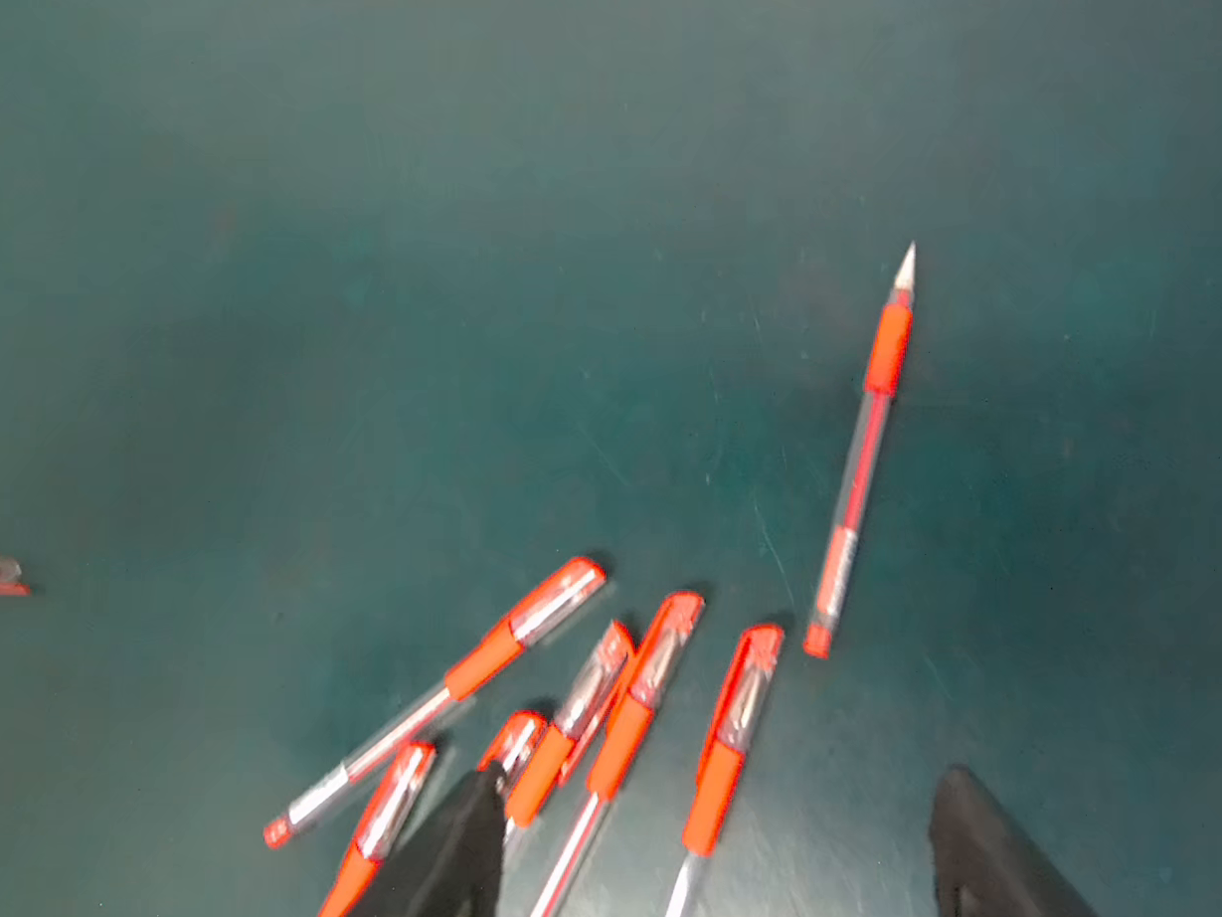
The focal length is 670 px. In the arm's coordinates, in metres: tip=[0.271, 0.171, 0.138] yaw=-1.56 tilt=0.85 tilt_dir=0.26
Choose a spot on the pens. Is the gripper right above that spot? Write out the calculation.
Pens: at (635, 726)
Going straight down, the gripper lands at: (815, 749)
Offset right in the picture ≈ -0.058 m
Offset up in the picture ≈ 0.006 m
Picture right, in the arm's axes = (cos(yaw), sin(yaw)) = (cos(-1.56), sin(-1.56)) = (0.011, -1.000)
Picture up, in the arm's axes = (-sin(yaw), cos(yaw)) = (1.000, 0.011)
Move = offset right × picture right + offset up × picture up = -0.058 × (0.011, -1.000) + 0.006 × (1.000, 0.011) = (0.005, 0.058) m
New position = tip + move = (0.271, 0.171) + (0.005, 0.058) = (0.276, 0.229) m
Length of the move = √(0.005² + 0.058²) = 0.058 m
Lined up (within 0.02 m)? 0.058 ≥ 0.02, so no
